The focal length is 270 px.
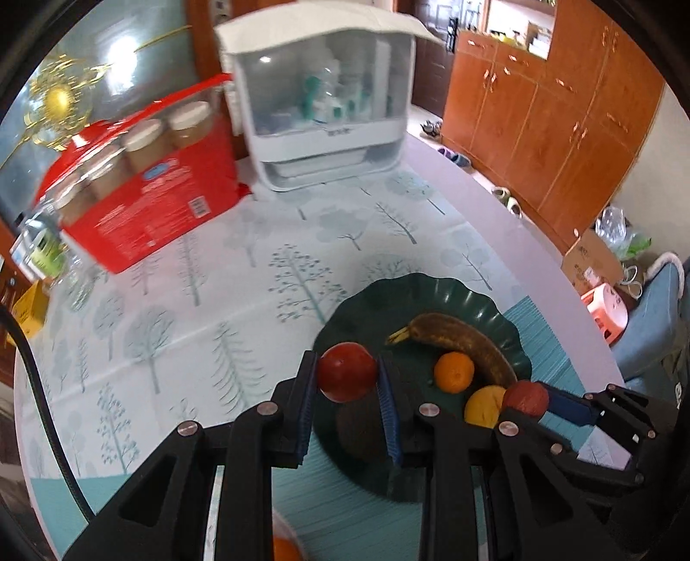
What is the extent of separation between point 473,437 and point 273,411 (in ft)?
0.213

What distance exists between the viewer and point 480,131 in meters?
1.465

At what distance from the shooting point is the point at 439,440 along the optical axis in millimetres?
63

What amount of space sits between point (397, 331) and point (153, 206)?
0.361 m

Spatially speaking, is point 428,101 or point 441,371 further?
point 428,101

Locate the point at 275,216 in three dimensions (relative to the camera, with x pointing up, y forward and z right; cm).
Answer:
(11.5, 38.0, -10.3)

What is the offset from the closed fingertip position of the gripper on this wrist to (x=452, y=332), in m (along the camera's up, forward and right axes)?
(-0.005, 0.116, 0.109)

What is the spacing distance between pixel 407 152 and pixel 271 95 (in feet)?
1.013

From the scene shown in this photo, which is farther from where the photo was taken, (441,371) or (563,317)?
(563,317)

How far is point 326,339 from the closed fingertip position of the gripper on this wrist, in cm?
12.8

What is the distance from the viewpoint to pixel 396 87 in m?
0.303

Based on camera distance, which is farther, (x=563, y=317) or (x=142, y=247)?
(x=142, y=247)

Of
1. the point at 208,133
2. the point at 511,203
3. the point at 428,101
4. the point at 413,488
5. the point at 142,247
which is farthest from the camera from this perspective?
the point at 428,101

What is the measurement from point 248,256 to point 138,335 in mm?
196

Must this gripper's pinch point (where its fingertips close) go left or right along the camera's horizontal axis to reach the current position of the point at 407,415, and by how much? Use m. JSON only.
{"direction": "right", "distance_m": 0.021}

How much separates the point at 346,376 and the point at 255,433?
0.164ft

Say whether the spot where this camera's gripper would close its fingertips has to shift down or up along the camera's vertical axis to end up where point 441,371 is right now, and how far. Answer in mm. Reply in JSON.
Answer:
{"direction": "down", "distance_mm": 39}

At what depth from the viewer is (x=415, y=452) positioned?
6.6 centimetres

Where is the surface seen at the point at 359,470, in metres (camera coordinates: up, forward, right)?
(-0.156, 0.195, 0.014)

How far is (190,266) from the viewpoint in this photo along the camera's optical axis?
0.337 m

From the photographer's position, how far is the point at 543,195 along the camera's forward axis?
49.57 inches

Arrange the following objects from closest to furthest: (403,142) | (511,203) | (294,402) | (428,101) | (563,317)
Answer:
(294,402)
(563,317)
(403,142)
(511,203)
(428,101)

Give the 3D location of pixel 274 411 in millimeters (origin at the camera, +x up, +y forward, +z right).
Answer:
(-38, 77, -22)

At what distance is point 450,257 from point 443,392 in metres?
0.183

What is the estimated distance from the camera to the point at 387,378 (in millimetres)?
99

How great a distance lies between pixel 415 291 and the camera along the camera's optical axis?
11.43 inches

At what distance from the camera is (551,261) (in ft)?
1.118
